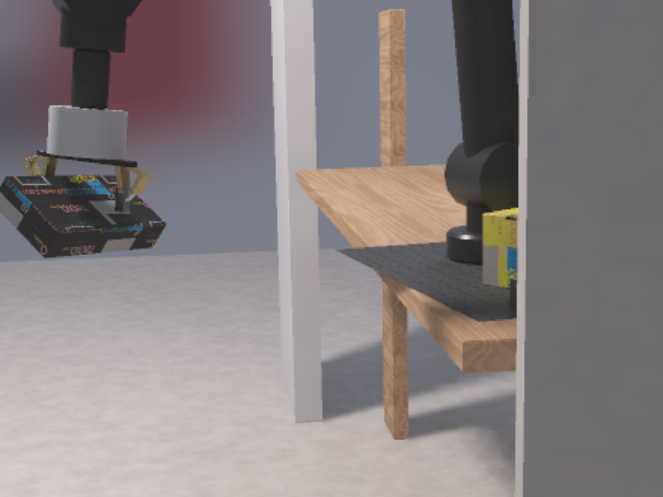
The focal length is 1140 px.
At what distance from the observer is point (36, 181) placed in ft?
4.01

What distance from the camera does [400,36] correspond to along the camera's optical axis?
271.6 centimetres

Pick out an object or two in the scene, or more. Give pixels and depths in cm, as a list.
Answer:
- box [76,214]: 120.9 cm

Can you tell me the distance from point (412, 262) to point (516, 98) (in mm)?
232

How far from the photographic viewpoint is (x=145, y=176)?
1208 millimetres

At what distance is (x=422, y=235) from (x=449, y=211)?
0.865 feet

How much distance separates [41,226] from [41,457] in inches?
69.01

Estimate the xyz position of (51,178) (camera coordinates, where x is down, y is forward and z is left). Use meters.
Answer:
(-0.077, 1.247, 0.307)

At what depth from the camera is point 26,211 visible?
3.867 ft

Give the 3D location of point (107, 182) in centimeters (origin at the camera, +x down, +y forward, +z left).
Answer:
(-7.6, 131.7, 25.9)

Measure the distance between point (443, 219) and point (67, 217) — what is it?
75.4cm

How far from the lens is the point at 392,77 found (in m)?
2.73

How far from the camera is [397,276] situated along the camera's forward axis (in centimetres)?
132.4

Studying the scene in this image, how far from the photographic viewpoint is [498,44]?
1356 millimetres

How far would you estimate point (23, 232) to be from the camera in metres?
1.18
